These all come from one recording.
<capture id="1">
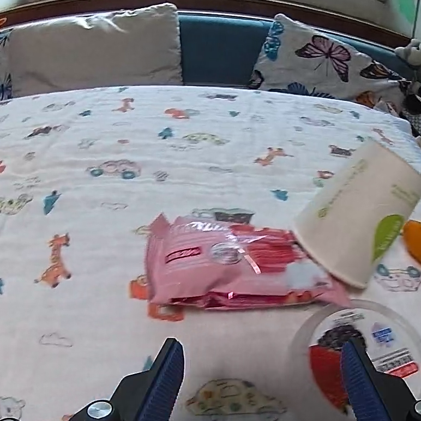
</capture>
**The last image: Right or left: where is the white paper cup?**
Right

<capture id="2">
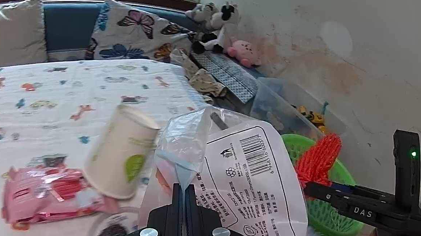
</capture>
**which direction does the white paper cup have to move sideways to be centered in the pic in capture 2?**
Right

